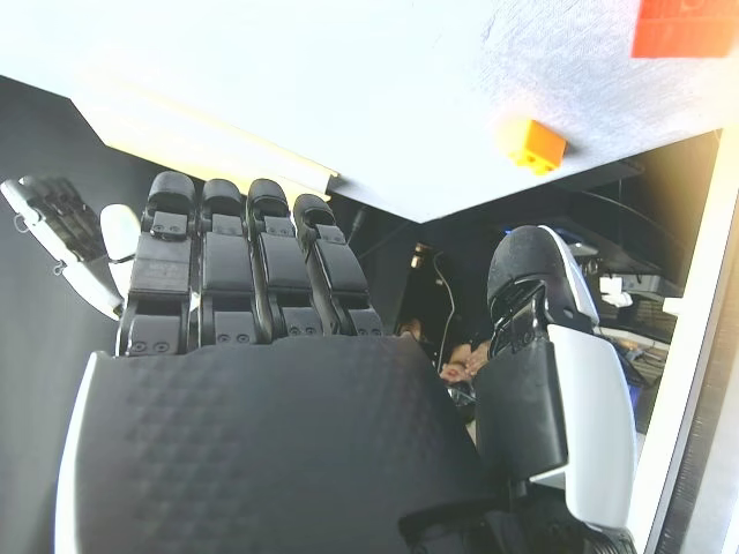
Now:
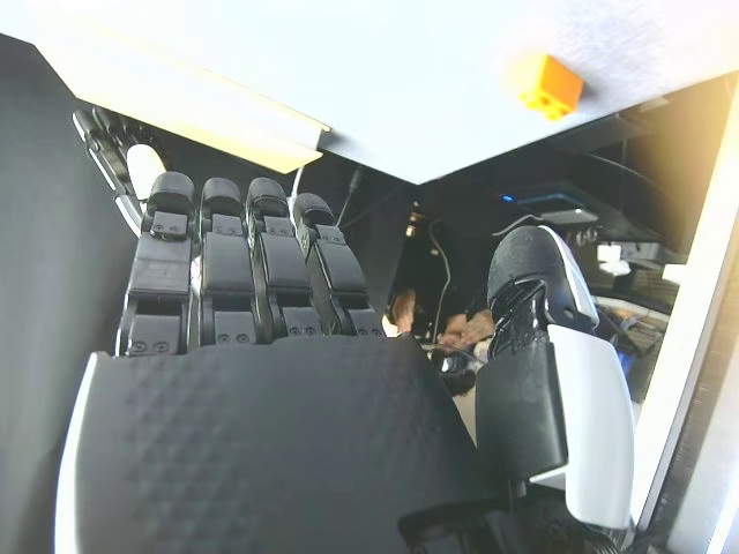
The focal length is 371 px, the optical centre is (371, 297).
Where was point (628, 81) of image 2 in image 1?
[606, 141]
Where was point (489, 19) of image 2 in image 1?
[478, 90]
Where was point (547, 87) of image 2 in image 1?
[533, 147]
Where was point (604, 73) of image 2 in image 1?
[584, 135]
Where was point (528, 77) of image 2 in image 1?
[515, 138]
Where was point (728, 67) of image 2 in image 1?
[693, 131]
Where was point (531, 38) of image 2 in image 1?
[517, 106]
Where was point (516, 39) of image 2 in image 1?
[504, 106]
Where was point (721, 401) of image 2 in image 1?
[718, 434]
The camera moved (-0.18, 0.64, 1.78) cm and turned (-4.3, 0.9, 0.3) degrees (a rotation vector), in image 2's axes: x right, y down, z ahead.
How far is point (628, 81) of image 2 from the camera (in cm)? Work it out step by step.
In image 1: (606, 141)
Lens distortion: too large to triangulate
Depth ≈ 18.4 cm
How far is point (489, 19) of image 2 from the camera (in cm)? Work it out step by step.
In image 1: (478, 90)
Lens distortion: too large to triangulate
Depth ≈ 17.2 cm
